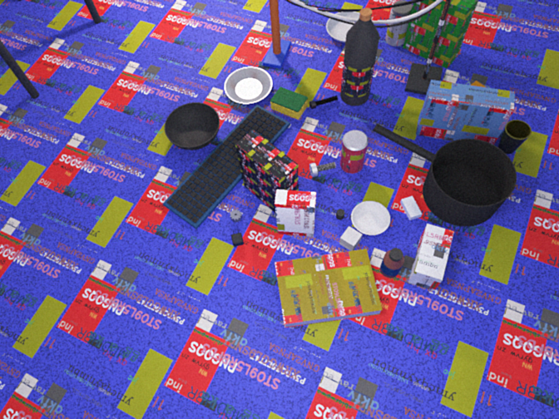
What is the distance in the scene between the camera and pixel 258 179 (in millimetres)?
1236

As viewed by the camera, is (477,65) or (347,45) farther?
(477,65)

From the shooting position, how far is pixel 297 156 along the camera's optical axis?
4.609 ft

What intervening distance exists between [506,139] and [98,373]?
121.5cm

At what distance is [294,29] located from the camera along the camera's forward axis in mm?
1649

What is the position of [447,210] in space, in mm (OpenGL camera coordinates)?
(423, -3, -1238)

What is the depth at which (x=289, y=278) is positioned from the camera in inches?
47.01

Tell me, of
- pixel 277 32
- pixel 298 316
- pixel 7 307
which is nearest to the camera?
pixel 298 316

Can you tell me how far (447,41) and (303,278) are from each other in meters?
0.838

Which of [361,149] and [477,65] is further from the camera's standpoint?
[477,65]

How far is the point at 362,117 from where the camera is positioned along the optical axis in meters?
1.459

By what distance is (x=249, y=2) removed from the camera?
172.5 cm

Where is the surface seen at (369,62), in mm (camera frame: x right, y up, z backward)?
(246, 402, -1330)

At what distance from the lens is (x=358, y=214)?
1.302 m

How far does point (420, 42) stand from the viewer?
1.519 m

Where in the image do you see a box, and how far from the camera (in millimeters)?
[464, 112], 1291 millimeters

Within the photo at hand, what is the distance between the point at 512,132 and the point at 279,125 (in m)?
0.648

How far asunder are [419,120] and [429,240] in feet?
1.284
